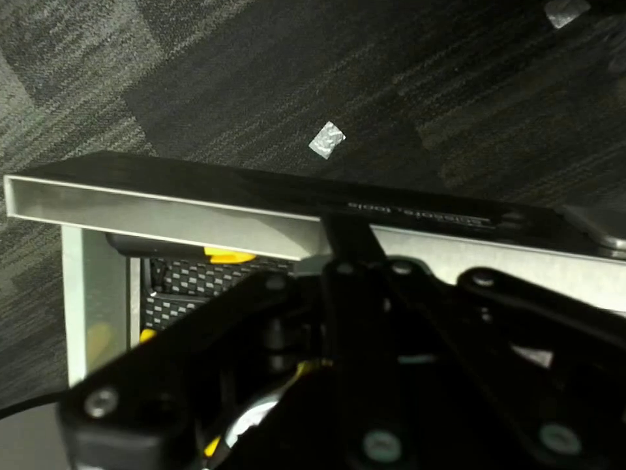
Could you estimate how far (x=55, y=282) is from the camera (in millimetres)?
1182

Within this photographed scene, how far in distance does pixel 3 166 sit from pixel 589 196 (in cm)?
126.5

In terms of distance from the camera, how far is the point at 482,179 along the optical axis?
92.3cm

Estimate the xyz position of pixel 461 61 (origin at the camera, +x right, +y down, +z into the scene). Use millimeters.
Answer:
(263, -309, 868)

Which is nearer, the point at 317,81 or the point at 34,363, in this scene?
the point at 317,81

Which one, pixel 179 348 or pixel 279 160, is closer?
pixel 179 348

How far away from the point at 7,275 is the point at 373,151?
0.997 metres

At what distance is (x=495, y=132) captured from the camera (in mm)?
896

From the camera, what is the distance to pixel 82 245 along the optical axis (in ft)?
0.658

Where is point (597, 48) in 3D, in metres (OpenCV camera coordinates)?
(0.476, -0.314, 0.834)

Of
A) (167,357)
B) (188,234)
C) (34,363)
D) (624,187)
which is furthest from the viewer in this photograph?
(34,363)

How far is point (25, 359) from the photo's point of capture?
1285 millimetres

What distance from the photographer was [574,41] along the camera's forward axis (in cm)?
83.5

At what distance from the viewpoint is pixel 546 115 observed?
87.6cm

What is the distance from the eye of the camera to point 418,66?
0.880 metres

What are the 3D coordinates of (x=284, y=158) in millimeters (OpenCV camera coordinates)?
(-59, -157, 970)

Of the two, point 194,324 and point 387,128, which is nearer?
point 194,324

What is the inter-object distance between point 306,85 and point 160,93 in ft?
1.023

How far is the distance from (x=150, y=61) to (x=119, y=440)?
1008mm

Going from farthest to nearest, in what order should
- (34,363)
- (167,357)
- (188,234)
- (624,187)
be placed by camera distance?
(34,363)
(624,187)
(188,234)
(167,357)

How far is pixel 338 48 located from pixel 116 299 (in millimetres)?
775

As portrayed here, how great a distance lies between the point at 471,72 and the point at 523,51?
88 mm

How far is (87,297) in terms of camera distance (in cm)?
21.1
